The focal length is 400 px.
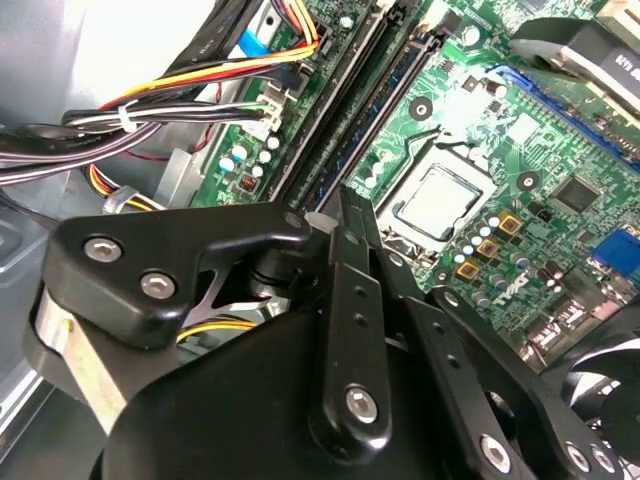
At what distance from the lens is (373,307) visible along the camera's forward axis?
0.092m

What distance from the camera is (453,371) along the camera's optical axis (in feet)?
0.268

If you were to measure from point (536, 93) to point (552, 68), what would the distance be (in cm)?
3.9

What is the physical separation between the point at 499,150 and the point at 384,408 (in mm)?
186

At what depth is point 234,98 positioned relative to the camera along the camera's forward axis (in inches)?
8.13

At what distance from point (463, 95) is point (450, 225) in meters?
0.072

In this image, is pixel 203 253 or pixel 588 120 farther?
pixel 588 120

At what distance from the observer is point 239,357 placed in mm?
71

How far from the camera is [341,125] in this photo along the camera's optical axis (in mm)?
203

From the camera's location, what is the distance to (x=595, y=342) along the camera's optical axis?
0.207 metres

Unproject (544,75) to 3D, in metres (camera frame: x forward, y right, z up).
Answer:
(0.153, 0.088, 0.063)

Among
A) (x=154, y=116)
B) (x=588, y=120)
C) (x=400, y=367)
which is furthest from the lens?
(x=588, y=120)

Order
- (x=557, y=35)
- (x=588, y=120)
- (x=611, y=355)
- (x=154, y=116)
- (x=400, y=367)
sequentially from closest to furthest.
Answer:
(x=400, y=367) < (x=557, y=35) < (x=154, y=116) < (x=588, y=120) < (x=611, y=355)

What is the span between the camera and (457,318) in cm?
11.4

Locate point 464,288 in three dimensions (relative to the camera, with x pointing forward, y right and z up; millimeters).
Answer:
(257, 95, -34)

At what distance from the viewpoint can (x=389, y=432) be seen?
0.063m

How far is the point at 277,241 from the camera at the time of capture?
10.9 centimetres

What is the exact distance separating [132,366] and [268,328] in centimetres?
2.6

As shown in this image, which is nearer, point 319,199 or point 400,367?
point 400,367

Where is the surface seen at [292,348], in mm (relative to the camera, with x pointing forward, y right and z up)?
(79, -5, -22)

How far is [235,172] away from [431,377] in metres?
0.167

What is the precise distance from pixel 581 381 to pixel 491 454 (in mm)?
191

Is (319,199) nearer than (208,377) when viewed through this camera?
No
